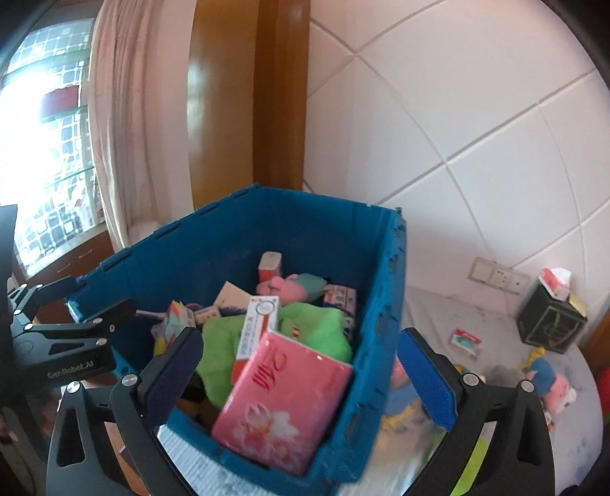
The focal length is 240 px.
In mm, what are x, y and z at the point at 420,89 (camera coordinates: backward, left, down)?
(-471, -339, -484)

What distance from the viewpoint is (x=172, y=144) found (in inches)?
37.81

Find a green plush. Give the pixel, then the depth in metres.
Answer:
[317, 328], 0.294 metres

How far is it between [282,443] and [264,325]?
0.157m

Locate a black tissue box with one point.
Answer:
(553, 321)

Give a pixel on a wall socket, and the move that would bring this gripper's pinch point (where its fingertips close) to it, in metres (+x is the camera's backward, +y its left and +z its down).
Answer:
[500,277], offset (-0.461, -0.680, 0.023)

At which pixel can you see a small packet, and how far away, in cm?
(465,342), 51.9 cm

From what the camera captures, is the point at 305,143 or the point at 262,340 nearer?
the point at 262,340

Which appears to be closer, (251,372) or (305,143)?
(251,372)

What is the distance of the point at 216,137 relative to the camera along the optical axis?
64.8 cm

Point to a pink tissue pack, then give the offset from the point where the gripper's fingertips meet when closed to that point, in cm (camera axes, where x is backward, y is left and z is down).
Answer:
[282,401], offset (-4.0, 1.6, 8.0)

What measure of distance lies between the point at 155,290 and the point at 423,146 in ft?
2.467

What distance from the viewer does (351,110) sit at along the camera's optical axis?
1.944ft

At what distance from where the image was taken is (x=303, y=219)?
64.0cm

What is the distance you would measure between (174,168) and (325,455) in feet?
4.219

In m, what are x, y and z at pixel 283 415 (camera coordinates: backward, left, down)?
(-0.161, 0.014, 0.127)

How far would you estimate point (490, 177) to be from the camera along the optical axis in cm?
49.5

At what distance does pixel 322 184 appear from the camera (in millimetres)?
750

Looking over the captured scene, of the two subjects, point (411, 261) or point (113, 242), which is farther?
point (113, 242)

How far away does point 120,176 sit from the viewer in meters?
0.879

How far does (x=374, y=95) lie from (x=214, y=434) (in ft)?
2.603

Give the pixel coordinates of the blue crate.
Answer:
(305,229)

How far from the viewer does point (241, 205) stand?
576 mm
